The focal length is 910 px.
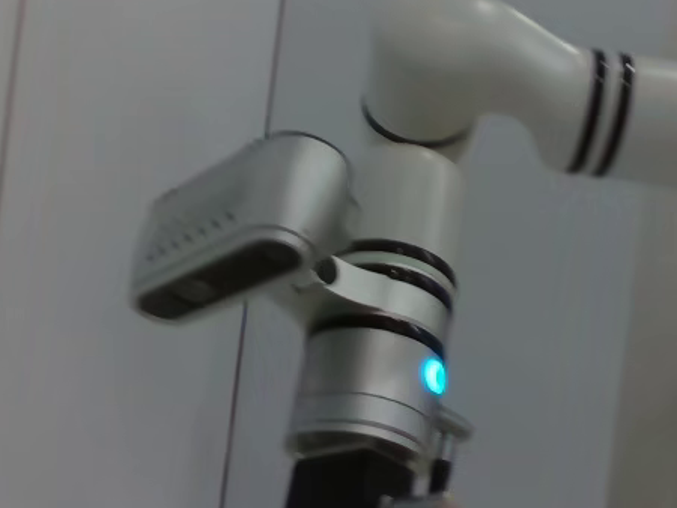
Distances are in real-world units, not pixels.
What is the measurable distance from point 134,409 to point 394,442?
0.43 metres

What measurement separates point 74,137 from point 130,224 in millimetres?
103

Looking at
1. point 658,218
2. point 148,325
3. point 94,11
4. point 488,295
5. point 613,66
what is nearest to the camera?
point 613,66

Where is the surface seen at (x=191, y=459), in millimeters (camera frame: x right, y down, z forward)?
(-143, 200, 885)

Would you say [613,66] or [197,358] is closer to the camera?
[613,66]

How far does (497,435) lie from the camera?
2.935 ft

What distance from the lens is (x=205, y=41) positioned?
2.667 ft

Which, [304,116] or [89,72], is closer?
[89,72]

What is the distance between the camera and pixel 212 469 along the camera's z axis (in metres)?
0.94

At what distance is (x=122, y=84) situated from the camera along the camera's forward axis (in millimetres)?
704

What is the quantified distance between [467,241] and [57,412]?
42.5 centimetres

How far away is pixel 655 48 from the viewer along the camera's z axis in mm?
880

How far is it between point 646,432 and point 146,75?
4.225 feet

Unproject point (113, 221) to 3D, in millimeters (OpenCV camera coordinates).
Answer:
(-174, -25, 713)

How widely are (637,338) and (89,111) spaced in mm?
1294

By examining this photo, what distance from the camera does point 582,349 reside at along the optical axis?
2.890 ft

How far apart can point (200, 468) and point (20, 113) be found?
440mm

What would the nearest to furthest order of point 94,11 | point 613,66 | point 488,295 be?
point 613,66, point 94,11, point 488,295

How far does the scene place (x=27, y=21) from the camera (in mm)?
595

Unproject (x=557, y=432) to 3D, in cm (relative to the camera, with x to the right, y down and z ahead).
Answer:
(21.1, 17.3, 88.3)

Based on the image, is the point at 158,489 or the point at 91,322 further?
the point at 158,489

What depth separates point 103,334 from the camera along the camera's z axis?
718 mm

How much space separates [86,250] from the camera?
68.5 centimetres
